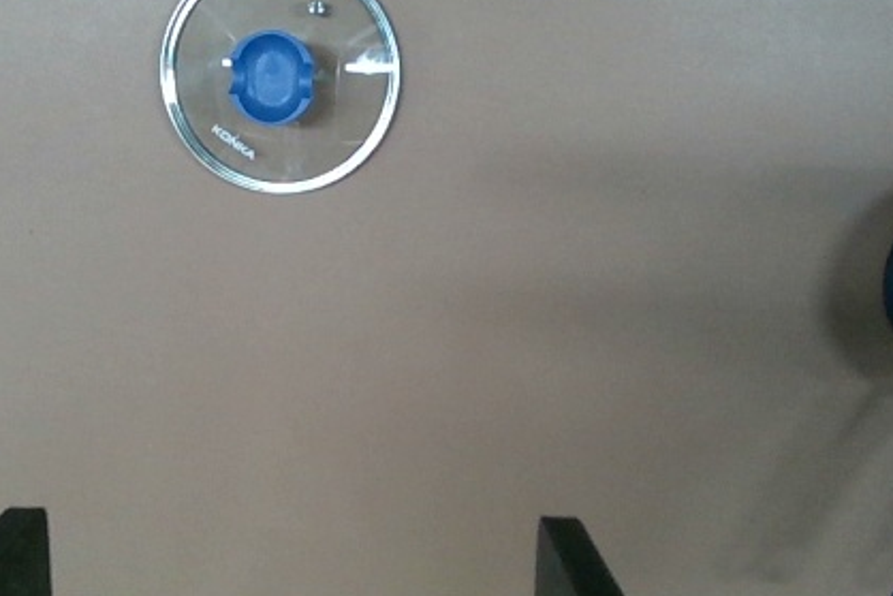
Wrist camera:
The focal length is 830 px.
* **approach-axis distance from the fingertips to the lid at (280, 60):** 15 inches
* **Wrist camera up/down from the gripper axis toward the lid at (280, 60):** Up
